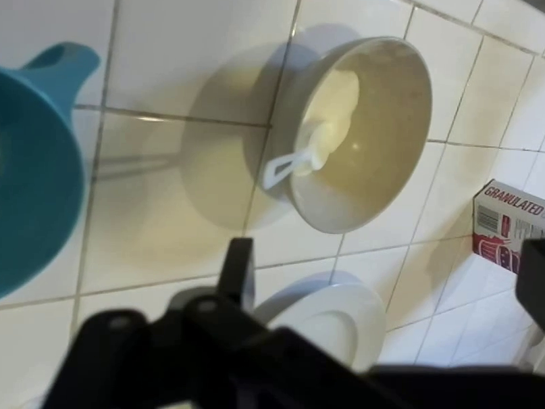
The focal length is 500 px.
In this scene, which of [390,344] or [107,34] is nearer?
[107,34]

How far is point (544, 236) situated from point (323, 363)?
49.6cm

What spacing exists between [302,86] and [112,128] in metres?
0.105

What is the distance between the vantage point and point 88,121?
0.257 meters

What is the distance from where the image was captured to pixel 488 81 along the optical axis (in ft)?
1.548

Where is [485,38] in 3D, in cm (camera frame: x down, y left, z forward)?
(-15.0, -19.3, 44.0)

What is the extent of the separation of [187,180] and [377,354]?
311 millimetres

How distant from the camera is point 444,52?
40.9 cm

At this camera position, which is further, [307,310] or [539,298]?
[307,310]

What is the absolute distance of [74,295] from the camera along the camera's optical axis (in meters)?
0.294

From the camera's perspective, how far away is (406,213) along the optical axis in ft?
1.577

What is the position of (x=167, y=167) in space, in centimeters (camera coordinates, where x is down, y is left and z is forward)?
(-2.2, 6.2, 29.5)

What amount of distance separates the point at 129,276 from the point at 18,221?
10.3 centimetres

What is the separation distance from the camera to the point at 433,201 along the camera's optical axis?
50.2 cm

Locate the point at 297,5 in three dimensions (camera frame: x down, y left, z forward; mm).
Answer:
(-122, -15, 302)

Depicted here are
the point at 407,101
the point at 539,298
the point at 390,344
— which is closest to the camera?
the point at 539,298

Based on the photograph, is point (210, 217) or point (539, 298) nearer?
point (539, 298)

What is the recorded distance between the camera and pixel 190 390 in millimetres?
118

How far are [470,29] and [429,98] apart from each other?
14.3 centimetres

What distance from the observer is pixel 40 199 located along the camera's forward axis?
0.702 feet

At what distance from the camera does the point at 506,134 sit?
0.538 m

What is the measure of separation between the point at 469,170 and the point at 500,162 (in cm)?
6.1

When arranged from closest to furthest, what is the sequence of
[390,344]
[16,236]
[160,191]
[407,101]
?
1. [16,236]
2. [160,191]
3. [407,101]
4. [390,344]
